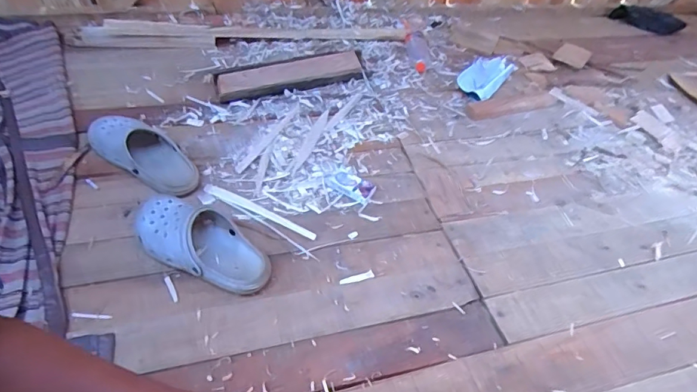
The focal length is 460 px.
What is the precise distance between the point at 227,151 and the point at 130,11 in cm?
63.8

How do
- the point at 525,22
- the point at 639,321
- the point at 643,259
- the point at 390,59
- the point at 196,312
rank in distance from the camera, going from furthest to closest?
the point at 525,22
the point at 390,59
the point at 643,259
the point at 639,321
the point at 196,312

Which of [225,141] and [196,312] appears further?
[225,141]

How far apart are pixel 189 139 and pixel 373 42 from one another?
0.684 metres

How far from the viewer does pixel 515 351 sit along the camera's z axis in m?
0.776

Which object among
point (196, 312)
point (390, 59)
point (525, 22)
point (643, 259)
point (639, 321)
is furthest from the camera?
point (525, 22)

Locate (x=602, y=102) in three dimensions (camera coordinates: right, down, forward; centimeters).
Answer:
(74.5, -27.5, 132.9)

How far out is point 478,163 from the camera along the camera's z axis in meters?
1.093

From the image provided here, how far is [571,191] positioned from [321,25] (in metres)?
0.947

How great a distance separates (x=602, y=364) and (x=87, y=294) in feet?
2.837

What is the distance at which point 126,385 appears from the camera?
0.386 metres

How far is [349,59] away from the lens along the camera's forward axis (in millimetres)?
1268

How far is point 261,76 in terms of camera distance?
1.154 m

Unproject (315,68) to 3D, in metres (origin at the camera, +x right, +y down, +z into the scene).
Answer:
(-0.088, -0.344, 1.226)

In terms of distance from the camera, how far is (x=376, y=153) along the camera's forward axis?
108.6 cm

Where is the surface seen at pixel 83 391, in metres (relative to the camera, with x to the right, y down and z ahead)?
(-0.212, 0.157, 0.373)

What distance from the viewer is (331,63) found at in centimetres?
123.5

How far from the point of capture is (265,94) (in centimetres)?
116.8

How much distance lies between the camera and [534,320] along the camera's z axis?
2.692ft

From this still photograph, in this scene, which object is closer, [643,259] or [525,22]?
[643,259]

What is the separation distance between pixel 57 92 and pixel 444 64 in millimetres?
1041

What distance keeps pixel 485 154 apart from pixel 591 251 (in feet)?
1.062

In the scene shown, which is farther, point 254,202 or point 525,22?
point 525,22
